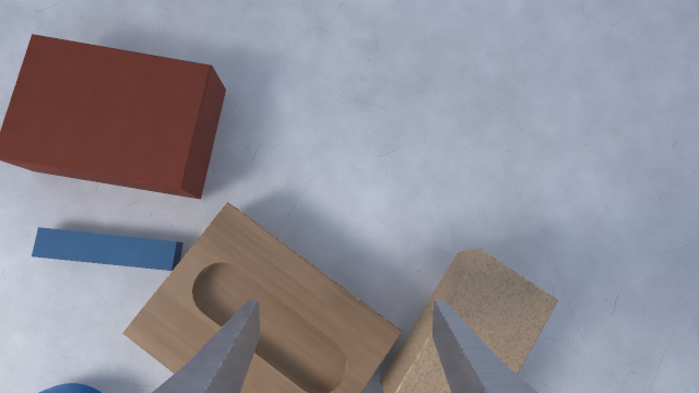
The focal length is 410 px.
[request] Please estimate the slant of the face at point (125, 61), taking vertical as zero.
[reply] About 90 deg.
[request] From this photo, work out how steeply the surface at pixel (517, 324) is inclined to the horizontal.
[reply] About 0 deg.
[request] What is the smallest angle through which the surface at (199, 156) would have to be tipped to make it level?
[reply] About 90 deg.
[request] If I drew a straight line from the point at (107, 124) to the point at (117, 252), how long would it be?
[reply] About 2.3 inches.
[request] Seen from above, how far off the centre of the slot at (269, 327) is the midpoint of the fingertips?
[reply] About 1.3 inches.
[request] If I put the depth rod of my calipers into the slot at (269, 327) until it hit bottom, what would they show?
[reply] About 0.3 inches.
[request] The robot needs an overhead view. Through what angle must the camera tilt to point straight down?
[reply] About 10 deg.
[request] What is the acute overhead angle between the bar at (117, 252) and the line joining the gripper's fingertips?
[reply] About 6 deg.
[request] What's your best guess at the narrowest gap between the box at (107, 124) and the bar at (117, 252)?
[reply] About 0.9 inches.
